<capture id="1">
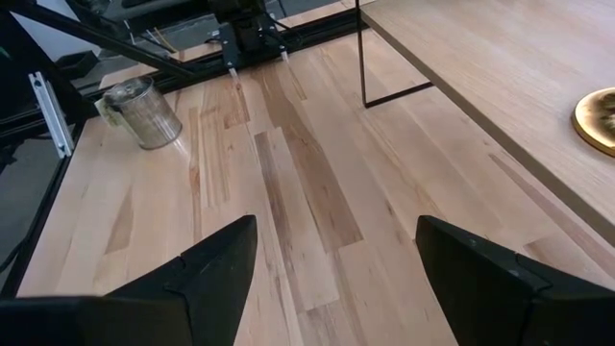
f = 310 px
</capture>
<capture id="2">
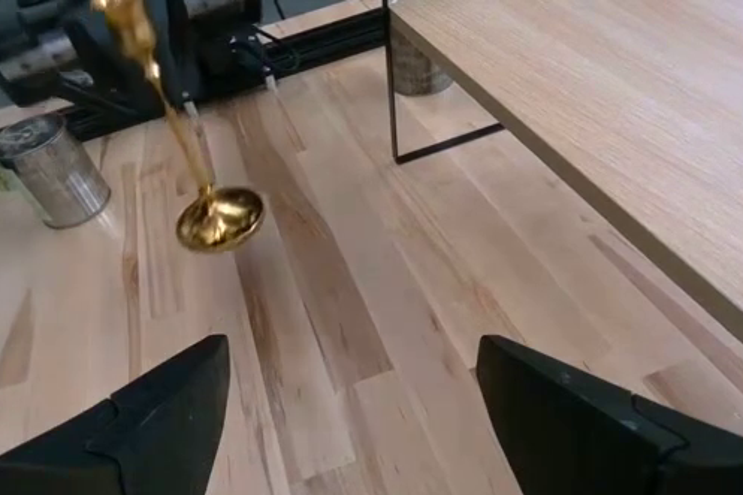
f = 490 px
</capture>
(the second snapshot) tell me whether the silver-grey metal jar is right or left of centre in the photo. left
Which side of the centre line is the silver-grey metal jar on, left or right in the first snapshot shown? left
